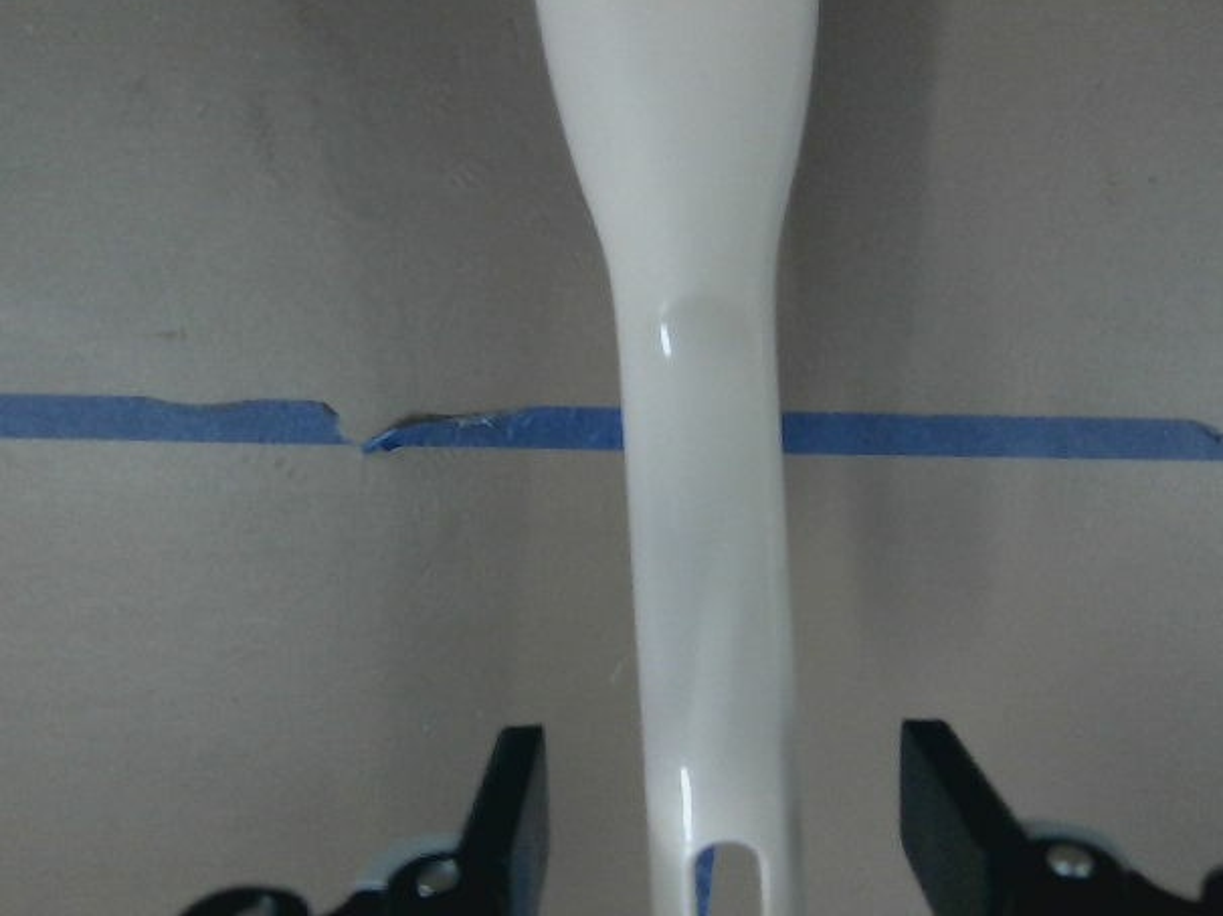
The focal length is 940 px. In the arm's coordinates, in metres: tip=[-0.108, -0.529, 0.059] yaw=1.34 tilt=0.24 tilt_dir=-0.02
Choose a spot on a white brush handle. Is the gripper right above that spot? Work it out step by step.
White brush handle: pixel (700, 350)
Going straight down, the gripper lands at: (720, 771)
Gap right in the image ≈ -0.003 m
Gap up in the image ≈ 0.075 m
Image right, in the arm's axes = (cos(yaw), sin(yaw)) = (cos(1.34), sin(1.34)) = (0.229, 0.973)
Image up, in the arm's axes = (-sin(yaw), cos(yaw)) = (-0.973, 0.229)
Move = gap right × image right + gap up × image up = -0.003 × (0.229, 0.973) + 0.075 × (-0.973, 0.229) = (-0.074, 0.014) m
Goal = tip + move = (-0.108, -0.529) + (-0.074, 0.014) = (-0.182, -0.515) m
Length of the move = √((-0.074)² + 0.014²) = 0.075 m
Lined up (within 0.02 m)? 0.075 ≥ 0.02, so no
